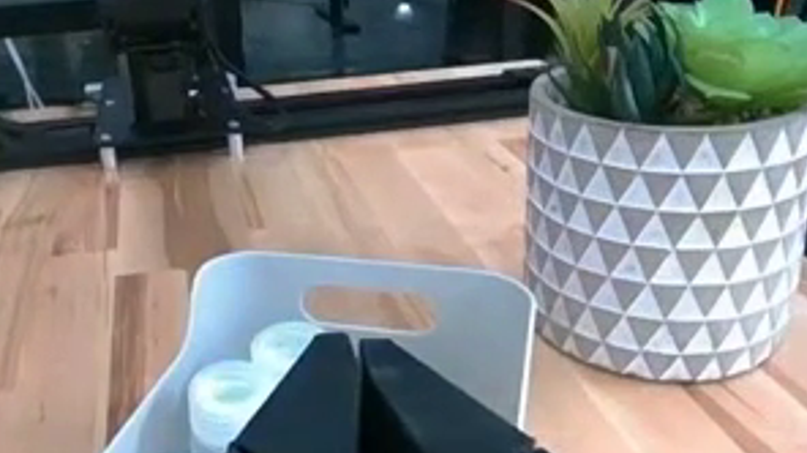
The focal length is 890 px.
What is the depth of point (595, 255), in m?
0.412
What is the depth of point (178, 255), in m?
0.581
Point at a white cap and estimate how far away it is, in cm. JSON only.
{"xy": [233, 383], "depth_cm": 33.1}
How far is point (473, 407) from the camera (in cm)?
8.3
